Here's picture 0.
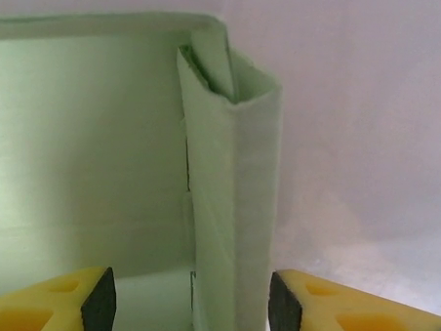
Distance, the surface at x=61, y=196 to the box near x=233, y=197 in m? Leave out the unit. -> 0.046
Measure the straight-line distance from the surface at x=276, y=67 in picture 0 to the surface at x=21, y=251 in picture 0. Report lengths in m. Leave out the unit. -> 0.076
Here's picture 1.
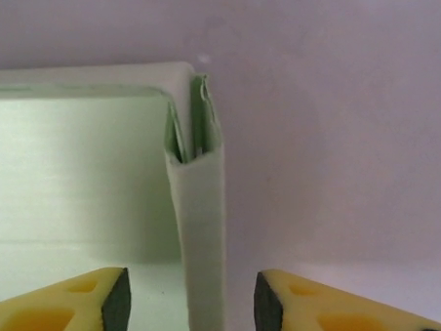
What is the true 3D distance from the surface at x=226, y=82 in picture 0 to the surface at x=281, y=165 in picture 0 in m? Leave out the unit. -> 0.035
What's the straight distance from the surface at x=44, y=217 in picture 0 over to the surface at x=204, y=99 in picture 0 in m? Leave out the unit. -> 0.052
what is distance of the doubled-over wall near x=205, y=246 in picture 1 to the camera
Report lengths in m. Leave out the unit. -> 0.070
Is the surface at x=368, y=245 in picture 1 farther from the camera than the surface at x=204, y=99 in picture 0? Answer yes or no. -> yes
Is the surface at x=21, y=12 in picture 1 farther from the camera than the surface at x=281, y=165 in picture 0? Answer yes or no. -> no
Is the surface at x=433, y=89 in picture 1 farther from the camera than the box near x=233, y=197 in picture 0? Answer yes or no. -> yes
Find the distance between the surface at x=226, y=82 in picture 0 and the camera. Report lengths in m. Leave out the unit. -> 0.066
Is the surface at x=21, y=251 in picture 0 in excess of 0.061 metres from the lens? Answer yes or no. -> yes
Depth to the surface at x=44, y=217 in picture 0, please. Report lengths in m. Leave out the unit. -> 0.090
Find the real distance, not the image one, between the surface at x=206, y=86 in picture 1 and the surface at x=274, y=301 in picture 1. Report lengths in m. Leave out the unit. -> 0.046
